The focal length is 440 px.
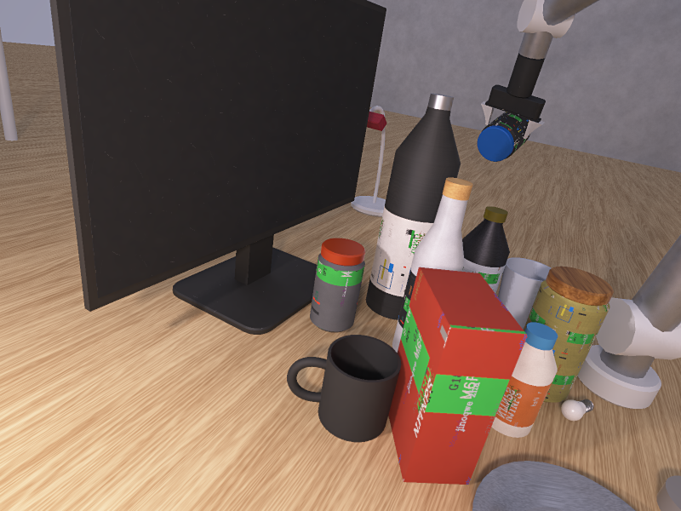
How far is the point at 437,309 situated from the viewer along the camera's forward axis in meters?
0.353

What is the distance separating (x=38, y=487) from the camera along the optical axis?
34.1cm

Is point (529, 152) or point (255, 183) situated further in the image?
point (529, 152)

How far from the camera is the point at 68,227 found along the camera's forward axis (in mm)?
753

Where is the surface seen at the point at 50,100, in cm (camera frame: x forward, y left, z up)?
(174.6, 116.1, 62.2)

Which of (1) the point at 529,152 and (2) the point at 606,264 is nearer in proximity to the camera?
(2) the point at 606,264

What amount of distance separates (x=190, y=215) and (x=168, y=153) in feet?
0.257

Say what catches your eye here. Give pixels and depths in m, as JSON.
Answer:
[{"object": "mug", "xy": [348, 395], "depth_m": 0.406}, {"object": "monitor", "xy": [211, 141], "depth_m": 0.478}, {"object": "bottle", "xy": [528, 382], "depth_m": 0.435}, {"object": "jar", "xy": [502, 137], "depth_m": 0.919}]

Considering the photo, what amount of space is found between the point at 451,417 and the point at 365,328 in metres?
0.255

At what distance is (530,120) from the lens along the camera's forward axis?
911 mm

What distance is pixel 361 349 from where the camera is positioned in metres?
0.466

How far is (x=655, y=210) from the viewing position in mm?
1562

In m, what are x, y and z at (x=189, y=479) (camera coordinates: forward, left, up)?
(0.367, 0.127, -0.188)

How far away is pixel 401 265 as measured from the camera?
1.986 feet

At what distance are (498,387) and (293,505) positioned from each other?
19.4 centimetres

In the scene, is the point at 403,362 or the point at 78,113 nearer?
the point at 78,113

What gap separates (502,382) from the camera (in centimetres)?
35.1

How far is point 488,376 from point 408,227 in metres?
0.272
